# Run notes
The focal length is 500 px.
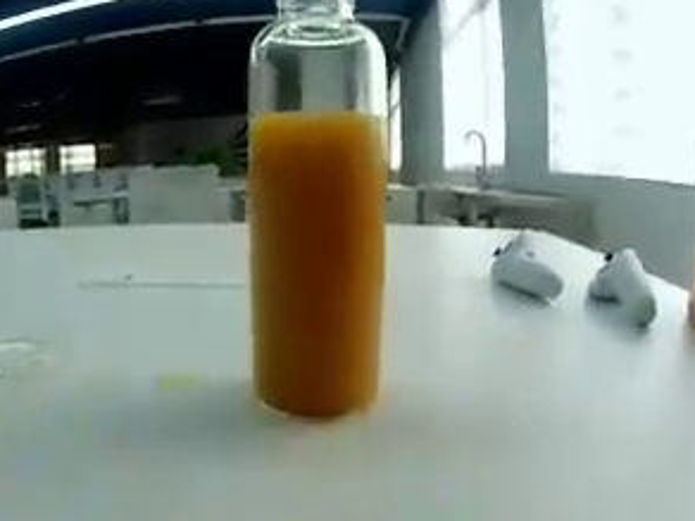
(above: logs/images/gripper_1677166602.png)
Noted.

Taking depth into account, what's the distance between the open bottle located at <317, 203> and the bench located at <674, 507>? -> 20.8 cm.
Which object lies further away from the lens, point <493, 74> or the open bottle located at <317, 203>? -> Point <493, 74>.
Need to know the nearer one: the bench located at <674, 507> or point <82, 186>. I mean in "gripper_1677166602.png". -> The bench located at <674, 507>.
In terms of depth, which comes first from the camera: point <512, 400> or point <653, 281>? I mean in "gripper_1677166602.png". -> Point <512, 400>.
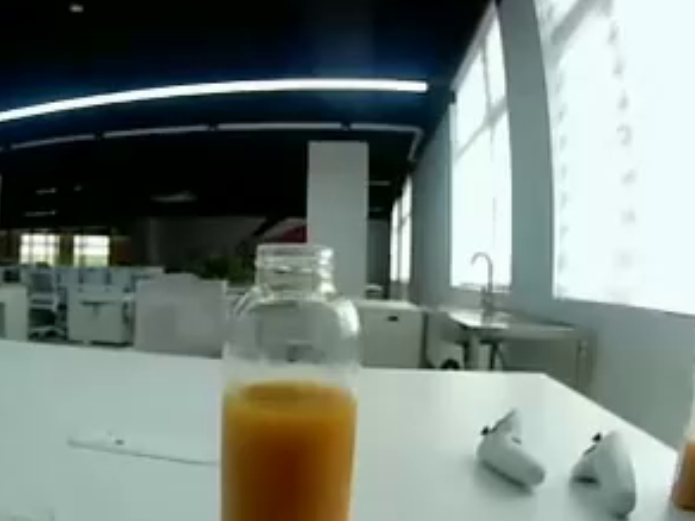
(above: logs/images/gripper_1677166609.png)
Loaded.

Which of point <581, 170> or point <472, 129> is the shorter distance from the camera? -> Point <581, 170>.
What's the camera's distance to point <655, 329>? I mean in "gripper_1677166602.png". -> 39.5 cm.
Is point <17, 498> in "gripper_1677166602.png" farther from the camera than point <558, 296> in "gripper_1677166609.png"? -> No.
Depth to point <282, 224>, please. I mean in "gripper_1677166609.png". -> 498.7 cm.
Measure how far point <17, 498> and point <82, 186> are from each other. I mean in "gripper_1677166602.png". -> 467.7 cm.
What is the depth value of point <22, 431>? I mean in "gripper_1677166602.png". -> 20.2 cm.
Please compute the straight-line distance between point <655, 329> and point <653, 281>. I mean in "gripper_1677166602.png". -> 23.1 cm.
